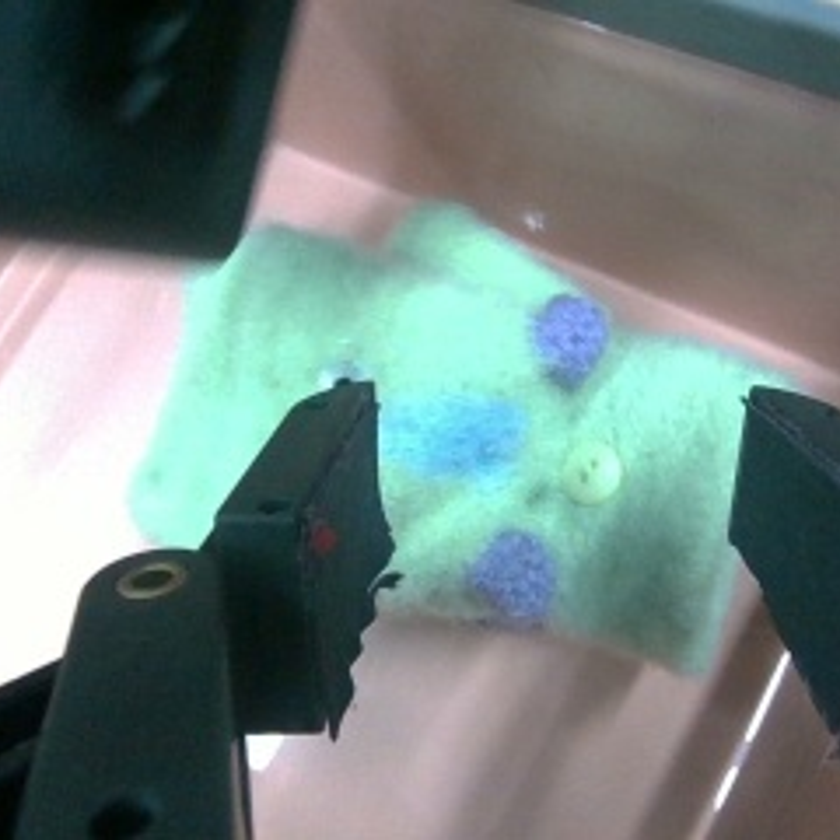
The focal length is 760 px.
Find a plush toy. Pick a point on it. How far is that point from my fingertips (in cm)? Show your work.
Where the fingertips would meet: pixel (558, 464), depth: about 11.2 cm
Plush toy: pixel (565, 418), depth: about 13.7 cm
Forward = object depth - fingertip depth = 13.7 - 11.2 = 2.5 cm
Right of the fingertips: about 0.4 cm
Down from the fingertips: about -0.7 cm
Total distance = sqrt(forward^2 + right^2 + down^2) = sqrt(2.5^2 + 0.4^2 + (-0.7)^2) = 2.6 cm
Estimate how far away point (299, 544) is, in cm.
7.0
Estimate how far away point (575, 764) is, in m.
0.155
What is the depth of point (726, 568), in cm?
12.8
